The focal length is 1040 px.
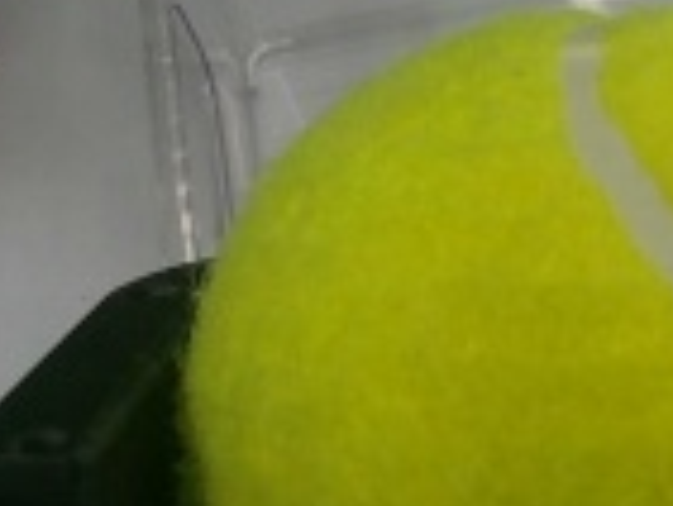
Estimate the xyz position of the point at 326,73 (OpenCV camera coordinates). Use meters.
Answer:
(-0.001, -0.045, 0.271)

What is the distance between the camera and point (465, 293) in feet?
0.21

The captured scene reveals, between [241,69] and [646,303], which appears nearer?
[646,303]

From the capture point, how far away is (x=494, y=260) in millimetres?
64

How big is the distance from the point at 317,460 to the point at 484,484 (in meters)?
0.01

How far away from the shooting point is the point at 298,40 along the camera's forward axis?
27.8 cm

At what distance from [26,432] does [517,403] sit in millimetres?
35

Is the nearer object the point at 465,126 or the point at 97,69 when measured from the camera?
the point at 465,126

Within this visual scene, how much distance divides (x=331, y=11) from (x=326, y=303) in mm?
222

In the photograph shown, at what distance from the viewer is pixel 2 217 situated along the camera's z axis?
272mm

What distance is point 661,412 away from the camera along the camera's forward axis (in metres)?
0.06

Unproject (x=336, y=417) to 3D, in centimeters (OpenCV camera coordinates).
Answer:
(0.0, 1.0, 6.5)

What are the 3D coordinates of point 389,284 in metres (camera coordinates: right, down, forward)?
(0.004, 0.002, 0.066)

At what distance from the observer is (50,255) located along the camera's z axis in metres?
0.27

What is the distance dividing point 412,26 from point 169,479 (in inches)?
8.27

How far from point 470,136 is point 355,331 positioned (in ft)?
0.05

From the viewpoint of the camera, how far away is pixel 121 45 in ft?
0.95

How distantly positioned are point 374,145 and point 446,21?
0.21 metres

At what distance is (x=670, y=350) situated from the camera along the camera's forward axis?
6.0cm

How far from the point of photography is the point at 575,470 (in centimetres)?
5.9
